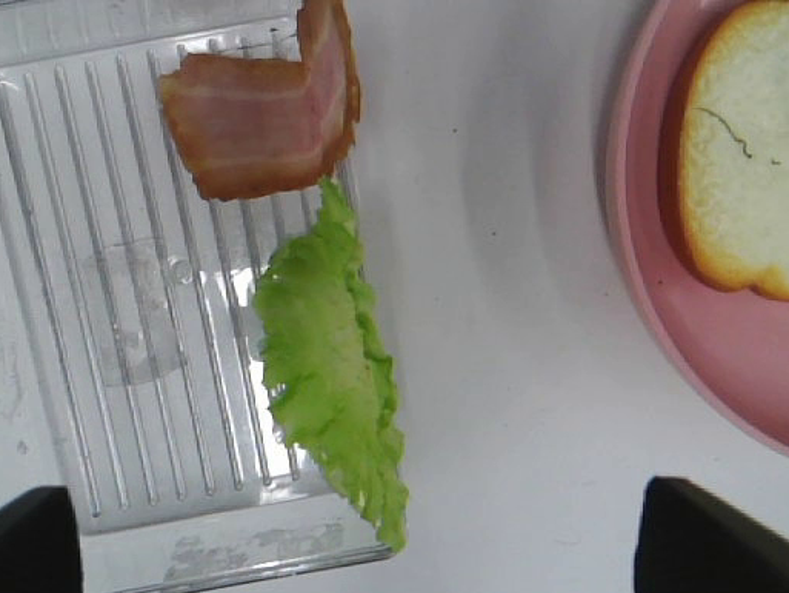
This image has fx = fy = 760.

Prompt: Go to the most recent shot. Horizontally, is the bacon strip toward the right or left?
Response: left

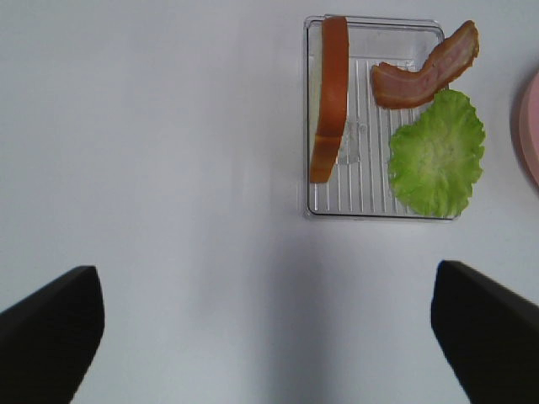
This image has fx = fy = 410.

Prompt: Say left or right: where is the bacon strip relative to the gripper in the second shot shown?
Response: right

